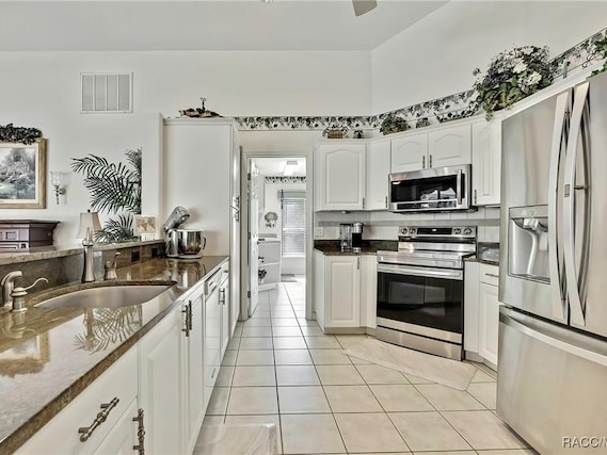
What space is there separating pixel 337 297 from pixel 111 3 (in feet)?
12.5

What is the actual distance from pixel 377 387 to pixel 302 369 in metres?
0.62

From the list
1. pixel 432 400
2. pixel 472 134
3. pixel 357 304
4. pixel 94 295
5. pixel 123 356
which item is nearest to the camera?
pixel 123 356

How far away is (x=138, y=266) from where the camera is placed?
7.56ft

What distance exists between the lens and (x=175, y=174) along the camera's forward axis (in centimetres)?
317

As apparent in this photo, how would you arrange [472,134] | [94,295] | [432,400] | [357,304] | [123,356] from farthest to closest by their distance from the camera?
[357,304], [472,134], [432,400], [94,295], [123,356]

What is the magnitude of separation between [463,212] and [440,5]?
2171 millimetres

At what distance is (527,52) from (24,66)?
552cm

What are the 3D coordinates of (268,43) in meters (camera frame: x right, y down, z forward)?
(-0.42, -2.20, 3.94)

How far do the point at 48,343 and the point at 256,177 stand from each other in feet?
14.2

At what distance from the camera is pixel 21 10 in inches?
134

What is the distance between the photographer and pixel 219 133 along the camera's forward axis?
317cm

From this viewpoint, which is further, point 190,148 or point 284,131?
point 284,131

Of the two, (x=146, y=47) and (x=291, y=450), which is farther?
(x=146, y=47)

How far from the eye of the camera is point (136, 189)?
398cm

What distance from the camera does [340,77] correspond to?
4.12m

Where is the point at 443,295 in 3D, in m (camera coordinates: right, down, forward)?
(1.25, 0.61, 2.99)

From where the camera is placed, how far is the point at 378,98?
4.07 m

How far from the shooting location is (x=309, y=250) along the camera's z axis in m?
4.12

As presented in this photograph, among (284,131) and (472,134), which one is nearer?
(472,134)

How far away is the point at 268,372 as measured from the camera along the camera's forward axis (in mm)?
2649

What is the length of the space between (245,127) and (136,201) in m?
1.60

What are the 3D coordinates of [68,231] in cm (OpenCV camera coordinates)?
(-291, 5, 407)
